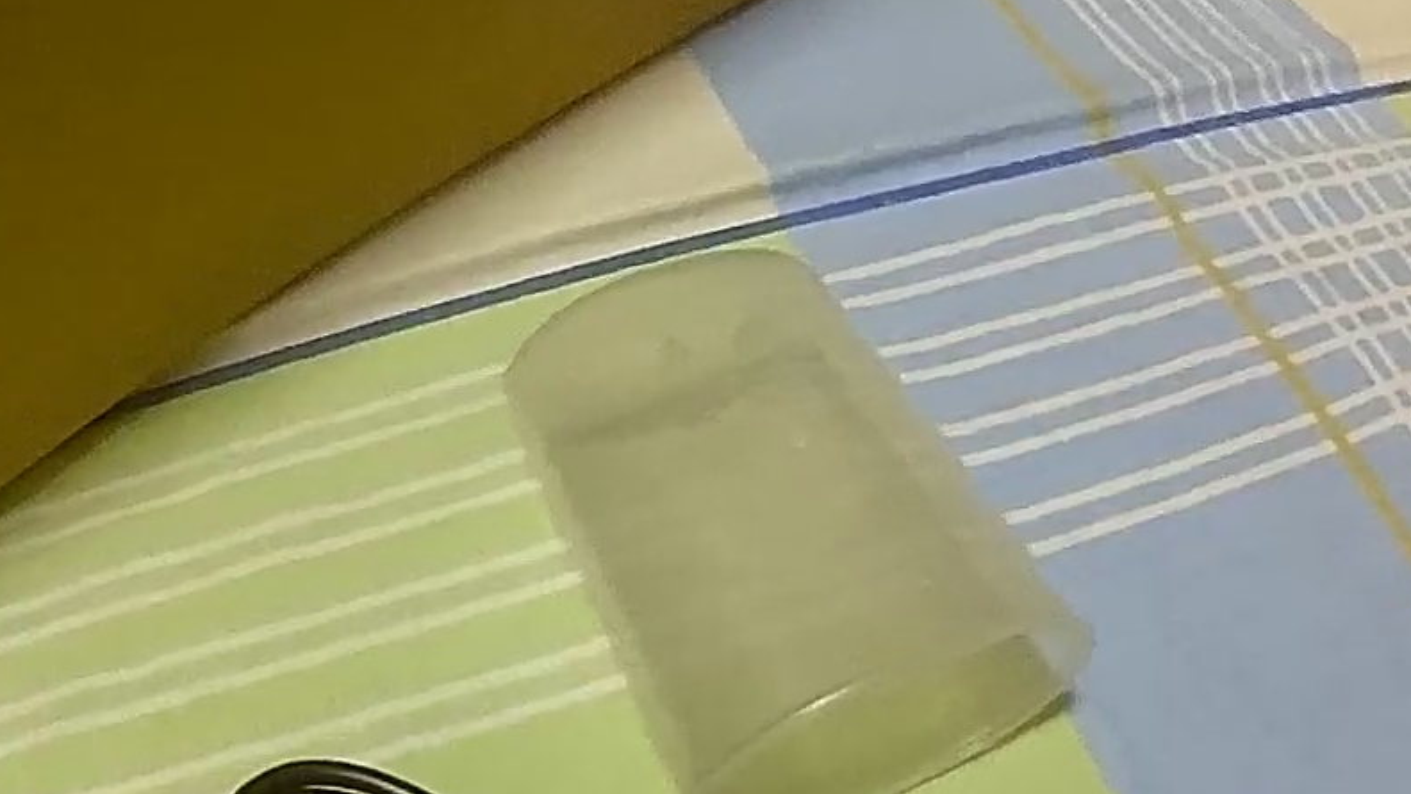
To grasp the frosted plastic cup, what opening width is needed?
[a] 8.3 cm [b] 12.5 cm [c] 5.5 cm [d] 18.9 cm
[c]
